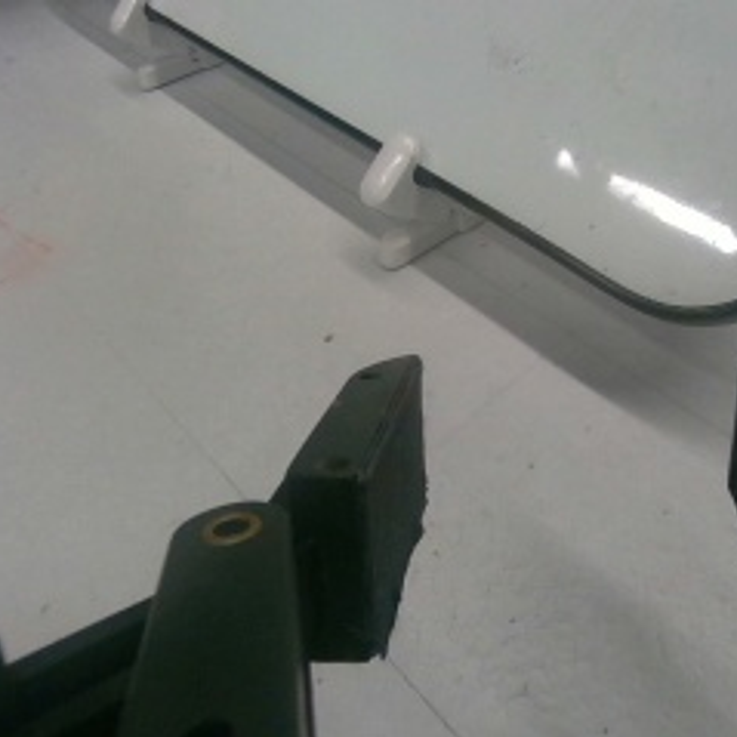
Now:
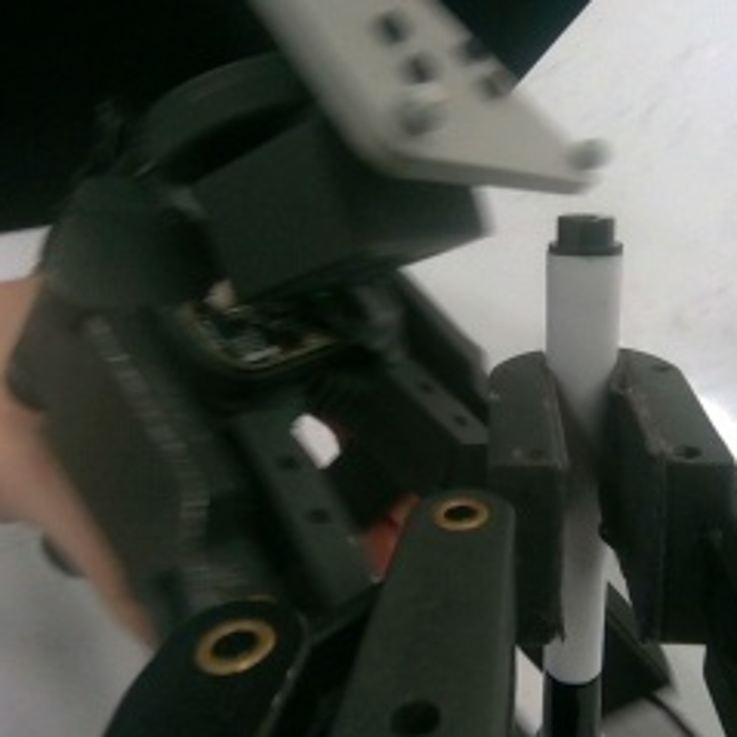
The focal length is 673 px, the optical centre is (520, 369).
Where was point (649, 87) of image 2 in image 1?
out of view
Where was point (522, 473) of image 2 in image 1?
on the gripper
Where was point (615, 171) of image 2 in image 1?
out of view
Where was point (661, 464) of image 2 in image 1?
on the gripper
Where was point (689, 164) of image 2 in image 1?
out of view
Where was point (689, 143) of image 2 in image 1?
out of view
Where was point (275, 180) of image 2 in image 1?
out of view
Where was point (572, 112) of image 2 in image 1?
out of view
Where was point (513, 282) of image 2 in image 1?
out of view
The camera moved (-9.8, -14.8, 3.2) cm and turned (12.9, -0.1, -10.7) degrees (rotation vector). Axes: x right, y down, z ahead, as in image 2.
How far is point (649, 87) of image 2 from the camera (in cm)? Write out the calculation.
In image 1: out of view, so can't triangulate
Estimated depth ≈ 30.0 cm
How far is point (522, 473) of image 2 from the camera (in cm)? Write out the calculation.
In image 1: it moves with the camera, so can't triangulate
Estimated depth ≈ 7.5 cm
